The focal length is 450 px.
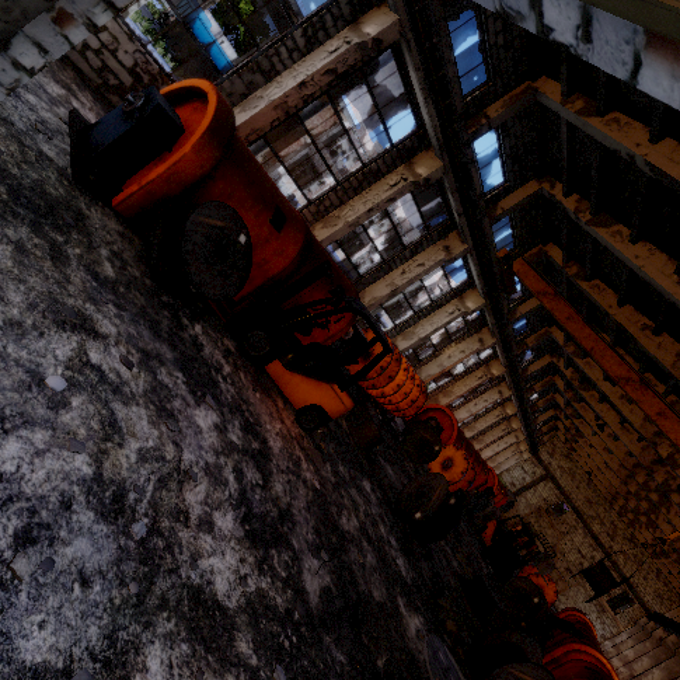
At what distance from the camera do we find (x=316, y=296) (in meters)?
10.5

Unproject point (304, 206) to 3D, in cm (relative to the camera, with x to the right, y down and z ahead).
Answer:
(-108, -424, 1390)

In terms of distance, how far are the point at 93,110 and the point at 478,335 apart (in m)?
20.9

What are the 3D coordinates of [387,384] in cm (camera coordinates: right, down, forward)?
(166, 147, 1545)

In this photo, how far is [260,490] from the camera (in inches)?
245

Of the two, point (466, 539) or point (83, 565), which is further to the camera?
point (466, 539)

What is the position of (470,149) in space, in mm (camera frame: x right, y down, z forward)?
(4039, -5910, 13300)

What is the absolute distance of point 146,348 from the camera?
5664 mm

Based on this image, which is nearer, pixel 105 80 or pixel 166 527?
pixel 166 527

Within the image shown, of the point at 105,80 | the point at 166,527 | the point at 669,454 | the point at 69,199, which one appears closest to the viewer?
the point at 166,527

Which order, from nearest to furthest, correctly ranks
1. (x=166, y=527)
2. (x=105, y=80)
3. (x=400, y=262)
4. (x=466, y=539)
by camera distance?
(x=166, y=527) → (x=105, y=80) → (x=400, y=262) → (x=466, y=539)

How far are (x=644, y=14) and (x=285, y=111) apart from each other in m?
10.7

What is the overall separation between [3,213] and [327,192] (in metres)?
10.1

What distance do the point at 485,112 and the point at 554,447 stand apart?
4514 cm

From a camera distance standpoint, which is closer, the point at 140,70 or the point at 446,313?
the point at 140,70

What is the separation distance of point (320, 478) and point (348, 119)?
2963 centimetres

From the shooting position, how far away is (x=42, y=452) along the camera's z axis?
3582 mm

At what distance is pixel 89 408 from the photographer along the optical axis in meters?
4.22

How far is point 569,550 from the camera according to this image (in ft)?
150

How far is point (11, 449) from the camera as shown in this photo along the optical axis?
3370 mm

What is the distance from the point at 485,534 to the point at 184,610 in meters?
22.3

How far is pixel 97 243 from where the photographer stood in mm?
6131

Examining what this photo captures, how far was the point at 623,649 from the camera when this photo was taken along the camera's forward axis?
1488 inches
